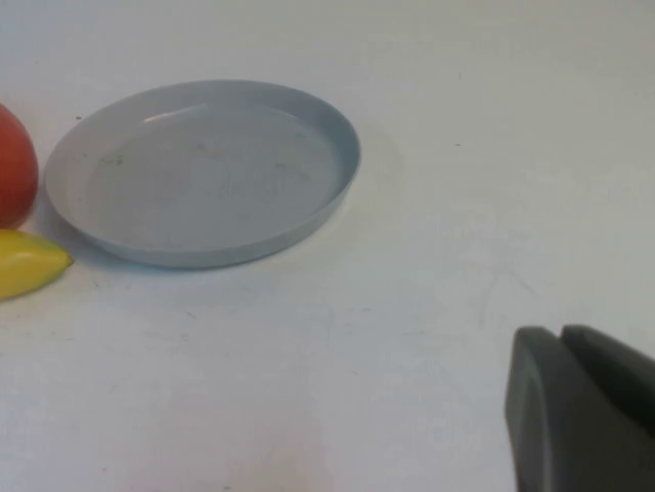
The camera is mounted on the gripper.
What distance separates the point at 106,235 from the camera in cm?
~33.8 cm

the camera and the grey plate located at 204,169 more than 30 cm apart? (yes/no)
yes

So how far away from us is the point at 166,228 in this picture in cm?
~34.2 cm

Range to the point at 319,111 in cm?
~41.1 cm

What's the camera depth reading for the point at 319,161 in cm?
~38.8 cm

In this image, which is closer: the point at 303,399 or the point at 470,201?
the point at 303,399

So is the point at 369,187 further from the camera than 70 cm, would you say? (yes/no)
no

